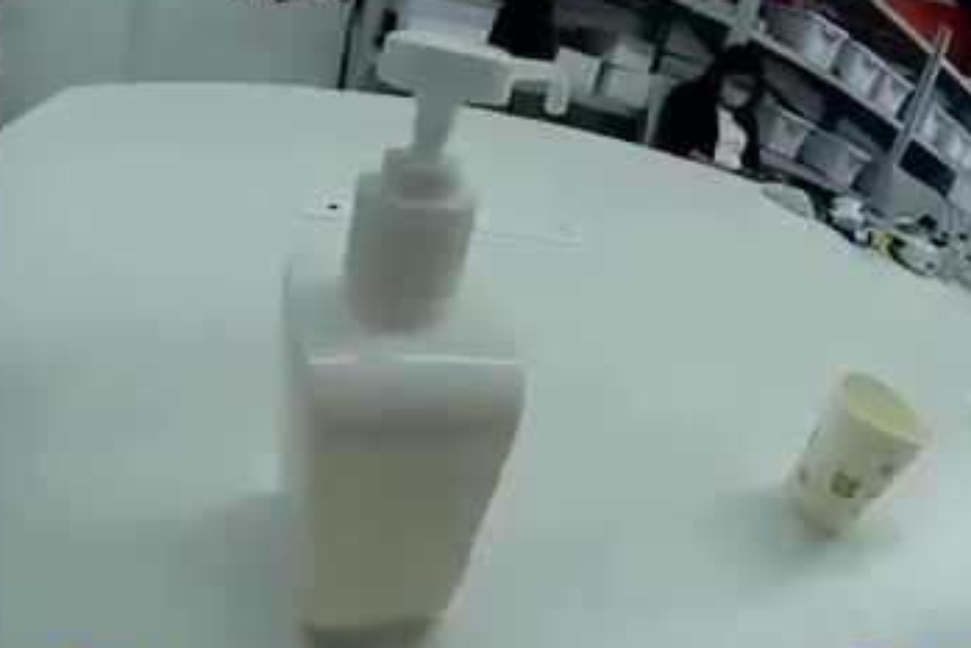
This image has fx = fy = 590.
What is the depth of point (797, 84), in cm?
287.6
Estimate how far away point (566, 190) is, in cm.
73.4
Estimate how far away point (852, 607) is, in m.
0.284
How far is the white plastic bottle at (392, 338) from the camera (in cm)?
15.4
